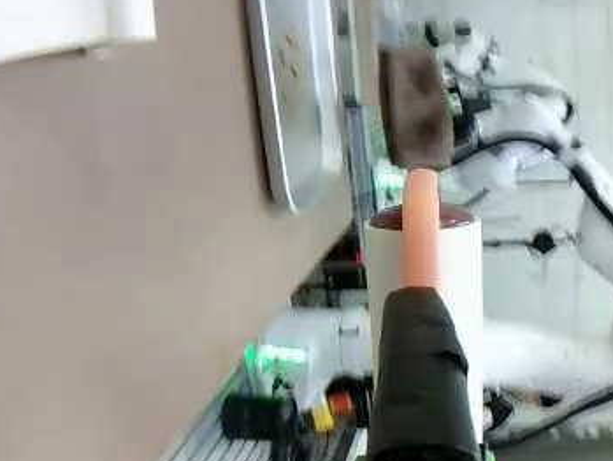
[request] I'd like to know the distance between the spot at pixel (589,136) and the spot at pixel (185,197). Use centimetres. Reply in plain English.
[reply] Straight-line distance, the spot at pixel (589,136) to the spot at pixel (185,197): 352.8 centimetres.
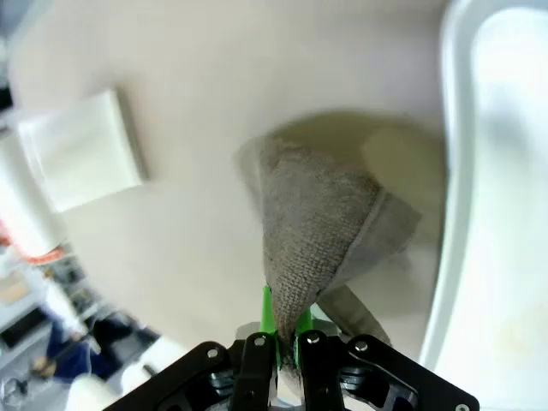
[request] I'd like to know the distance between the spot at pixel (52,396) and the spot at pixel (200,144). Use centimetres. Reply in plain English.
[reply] Straight-line distance, the spot at pixel (52,396) to the spot at pixel (200,144): 437.3 centimetres.
